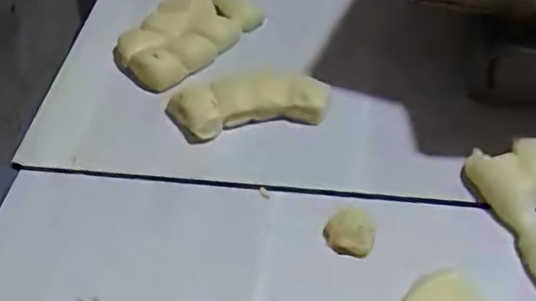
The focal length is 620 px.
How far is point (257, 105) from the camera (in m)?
0.516
